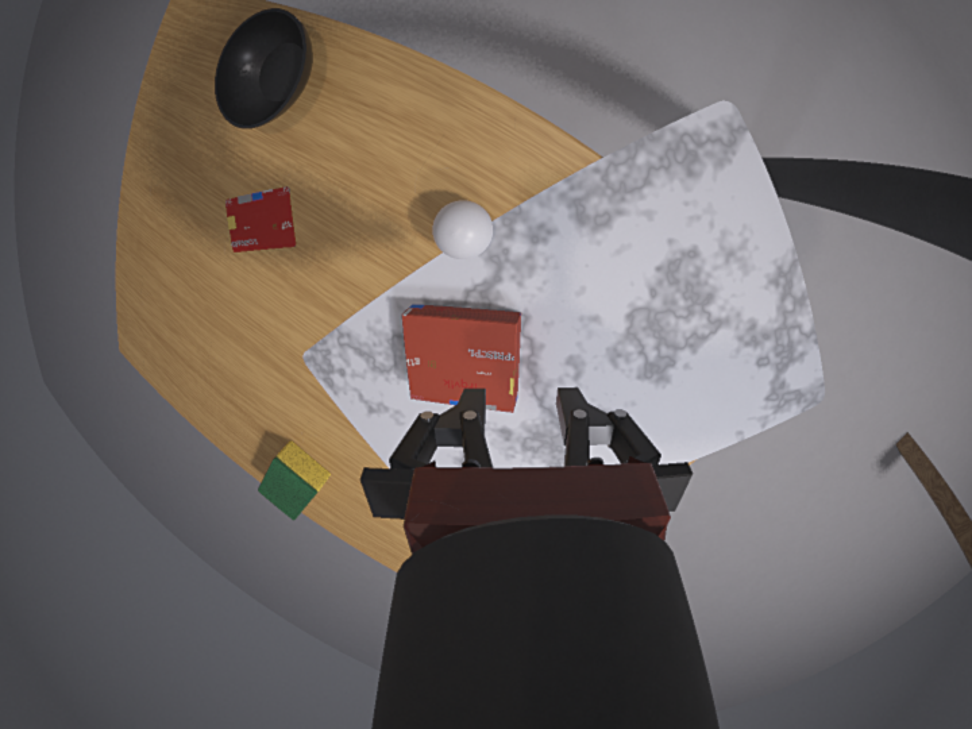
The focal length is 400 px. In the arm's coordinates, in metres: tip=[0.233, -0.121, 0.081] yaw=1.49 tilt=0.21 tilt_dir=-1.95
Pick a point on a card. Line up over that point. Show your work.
Card: pixel (261, 220)
Spot straight below the gripper: (549, 291)
Gap right in the image ≈ -0.253 m
Gap up in the image ≈ 0.061 m
Image right, in the arm's axes = (cos(yaw), sin(yaw)) = (cos(1.49), sin(1.49)) = (0.081, 0.997)
Image up, in the arm's axes = (-sin(yaw), cos(yaw)) = (-0.997, 0.081)
Move = gap right * image right + gap up * image up = -0.253 * (0.081, 0.997) + 0.061 * (-0.997, 0.081) = (-0.081, -0.247) m
New position = tip + move = (0.233, -0.121) + (-0.081, -0.247) = (0.152, -0.368) m
Distance to move = sqrt((-0.081)^2 + (-0.247)^2) = 0.260 m
Already lined up (within 0.02 m)? 0.260 >= 0.02, so no
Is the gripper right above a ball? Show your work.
Ball: pixel (462, 230)
Spot straight below the gripper: (549, 291)
Gap right in the image ≈ -0.052 m
Gap up in the image ≈ 0.049 m
Image right, in the arm's axes = (cos(yaw), sin(yaw)) = (cos(1.49), sin(1.49)) = (0.081, 0.997)
Image up, in the arm's axes = (-sin(yaw), cos(yaw)) = (-0.997, 0.081)
Move = gap right * image right + gap up * image up = -0.052 * (0.081, 0.997) + 0.049 * (-0.997, 0.081) = (-0.053, -0.048) m
New position = tip + move = (0.233, -0.121) + (-0.053, -0.048) = (0.180, -0.169) m
Distance to move = sqrt((-0.053)^2 + (-0.048)^2) = 0.072 m
Lined up (within 0.02 m)? 0.072 >= 0.02, so no
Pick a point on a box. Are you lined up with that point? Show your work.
Box: pixel (462, 354)
Spot straight below the gripper: (549, 291)
Gap right in the image ≈ -0.060 m
Gap up in the image ≈ -0.045 m
Image right, in the arm's axes = (cos(yaw), sin(yaw)) = (cos(1.49), sin(1.49)) = (0.081, 0.997)
Image up, in the arm's axes = (-sin(yaw), cos(yaw)) = (-0.997, 0.081)
Move = gap right * image right + gap up * image up = -0.060 * (0.081, 0.997) + (-0.045) * (-0.997, 0.081) = (0.040, -0.063) m
New position = tip + move = (0.233, -0.121) + (0.040, -0.063) = (0.273, -0.184) m
Distance to move = sqrt(0.040^2 + (-0.063)^2) = 0.075 m
Lined up (within 0.02 m)? 0.075 >= 0.02, so no
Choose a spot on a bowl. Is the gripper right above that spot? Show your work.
Bowl: pixel (262, 68)
Spot straight below the gripper: (549, 291)
Gap right in the image ≈ -0.235 m
Gap up in the image ≈ 0.200 m
Image right, in the arm's axes = (cos(yaw), sin(yaw)) = (cos(1.49), sin(1.49)) = (0.081, 0.997)
Image up, in the arm's axes = (-sin(yaw), cos(yaw)) = (-0.997, 0.081)
Move = gap right * image right + gap up * image up = -0.235 * (0.081, 0.997) + 0.200 * (-0.997, 0.081) = (-0.218, -0.218) m
New position = tip + move = (0.233, -0.121) + (-0.218, -0.218) = (0.015, -0.339) m
Distance to move = sqrt((-0.218)^2 + (-0.218)^2) = 0.308 m
Lined up (within 0.02 m)? 0.308 >= 0.02, so no
